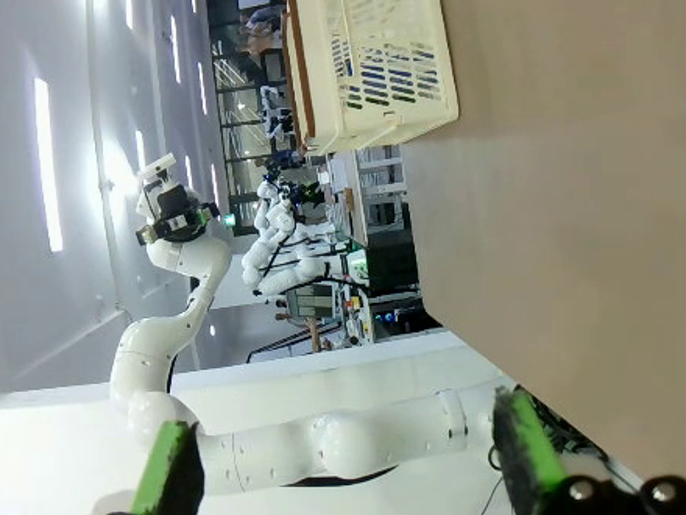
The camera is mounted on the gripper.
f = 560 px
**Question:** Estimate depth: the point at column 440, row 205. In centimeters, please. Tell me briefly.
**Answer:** Along the camera's viewing axis, the point at column 440, row 205 is 90.1 cm out.

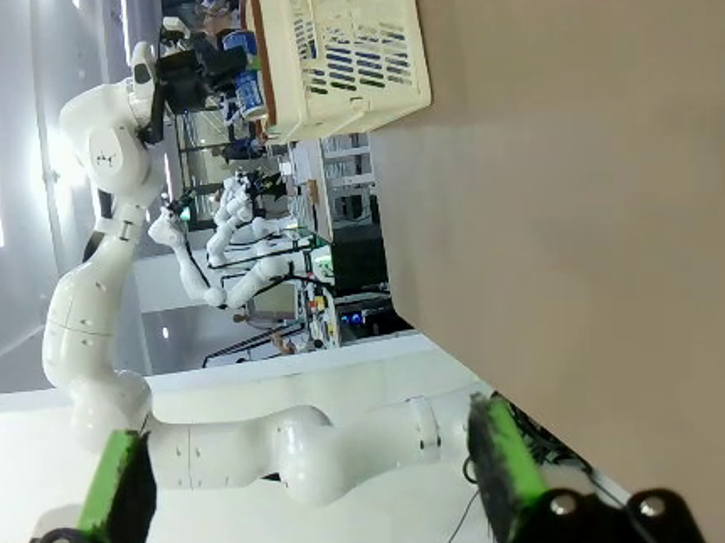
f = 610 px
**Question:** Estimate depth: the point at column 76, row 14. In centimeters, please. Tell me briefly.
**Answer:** Along the camera's viewing axis, the point at column 76, row 14 is 448.4 cm out.

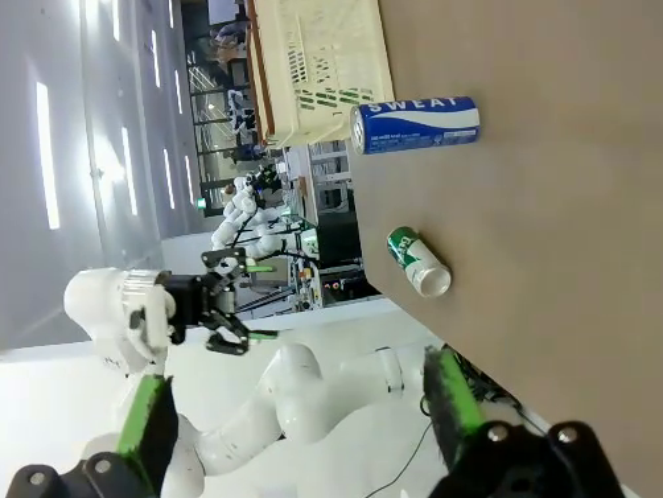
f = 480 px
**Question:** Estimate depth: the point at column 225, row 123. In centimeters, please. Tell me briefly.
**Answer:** Along the camera's viewing axis, the point at column 225, row 123 is 564.8 cm out.

